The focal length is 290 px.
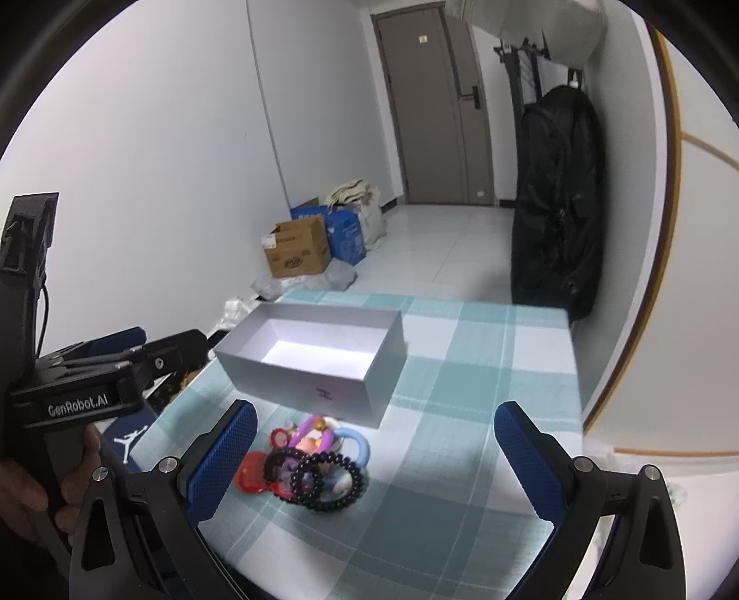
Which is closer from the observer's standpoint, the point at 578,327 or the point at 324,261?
the point at 578,327

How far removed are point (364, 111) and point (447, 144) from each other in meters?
0.76

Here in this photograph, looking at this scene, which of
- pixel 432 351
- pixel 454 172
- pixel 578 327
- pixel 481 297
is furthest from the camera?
pixel 454 172

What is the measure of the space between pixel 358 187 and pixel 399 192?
1223mm

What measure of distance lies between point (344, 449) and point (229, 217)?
1.20 metres

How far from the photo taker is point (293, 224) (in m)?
1.30

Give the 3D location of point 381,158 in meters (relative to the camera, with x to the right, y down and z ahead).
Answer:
(0.040, -1.421, 2.215)

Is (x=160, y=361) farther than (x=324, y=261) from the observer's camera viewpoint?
No

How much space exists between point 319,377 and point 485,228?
6.191 feet

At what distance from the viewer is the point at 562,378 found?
23.8 centimetres

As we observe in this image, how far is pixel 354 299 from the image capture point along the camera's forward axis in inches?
17.08

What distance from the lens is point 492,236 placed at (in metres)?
1.68

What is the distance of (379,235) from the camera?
1.77m

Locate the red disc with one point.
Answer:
(251, 471)

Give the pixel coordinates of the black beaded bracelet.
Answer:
(330, 482)

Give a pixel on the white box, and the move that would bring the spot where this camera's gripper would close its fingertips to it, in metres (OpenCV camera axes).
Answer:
(318, 360), offset (-0.070, 0.011, 0.200)

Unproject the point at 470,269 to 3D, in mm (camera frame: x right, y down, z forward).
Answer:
(467, -254, 1354)

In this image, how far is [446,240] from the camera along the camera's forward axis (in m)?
1.70

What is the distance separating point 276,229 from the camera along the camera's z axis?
1.28 metres

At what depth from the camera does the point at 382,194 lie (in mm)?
2319
